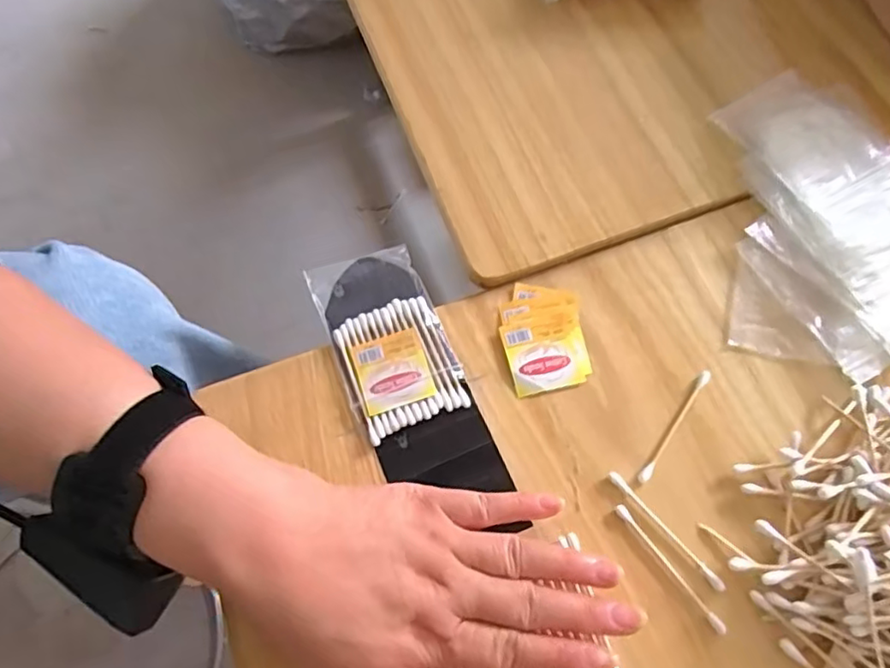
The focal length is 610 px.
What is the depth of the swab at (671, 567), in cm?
30.0
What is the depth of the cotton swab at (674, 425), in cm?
32.6
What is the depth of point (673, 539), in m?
0.305
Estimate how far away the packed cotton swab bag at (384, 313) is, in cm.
35.3
